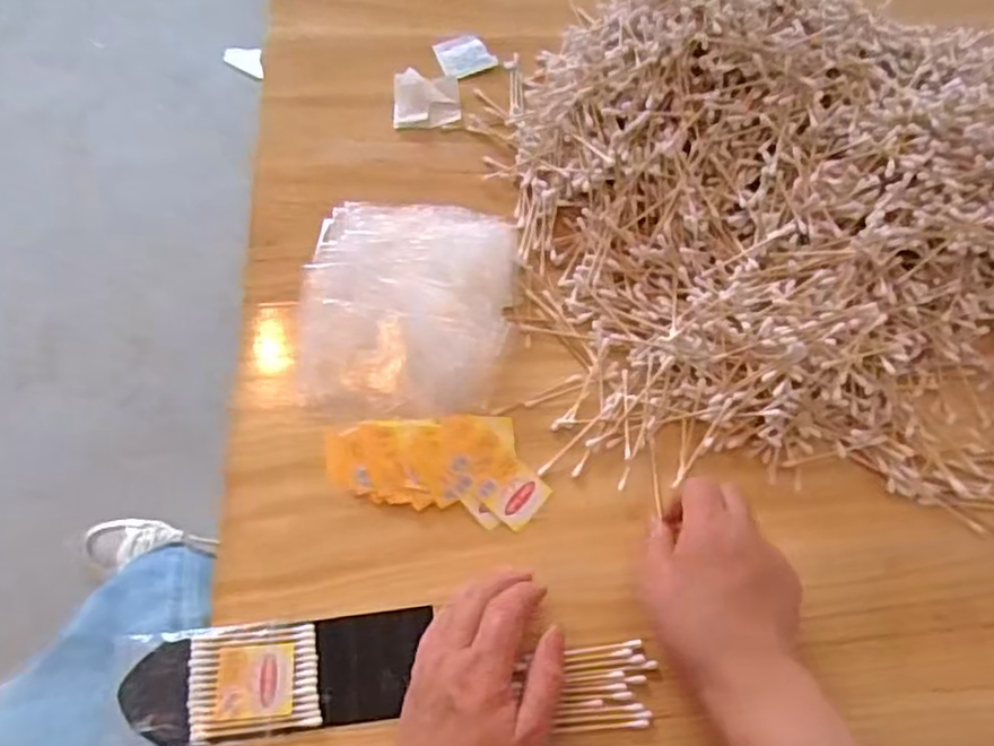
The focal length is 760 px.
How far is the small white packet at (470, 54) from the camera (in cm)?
70.6
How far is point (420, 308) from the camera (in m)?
0.54
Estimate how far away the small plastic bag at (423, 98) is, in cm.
68.8
